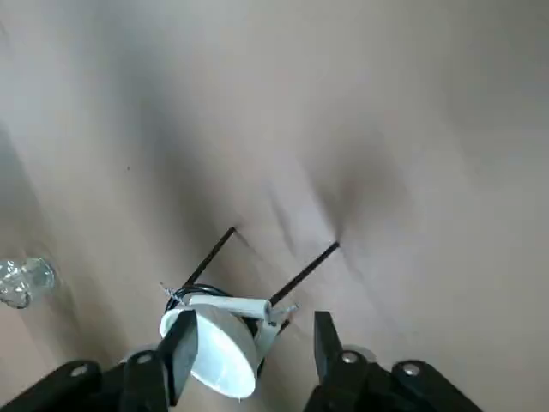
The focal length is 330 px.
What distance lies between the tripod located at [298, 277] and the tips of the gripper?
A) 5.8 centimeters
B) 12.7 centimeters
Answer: B
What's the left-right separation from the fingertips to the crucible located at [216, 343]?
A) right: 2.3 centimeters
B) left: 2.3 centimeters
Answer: B
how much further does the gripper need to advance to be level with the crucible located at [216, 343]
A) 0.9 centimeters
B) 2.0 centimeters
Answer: B
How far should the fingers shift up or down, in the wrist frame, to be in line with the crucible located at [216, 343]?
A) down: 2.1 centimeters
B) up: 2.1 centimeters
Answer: A
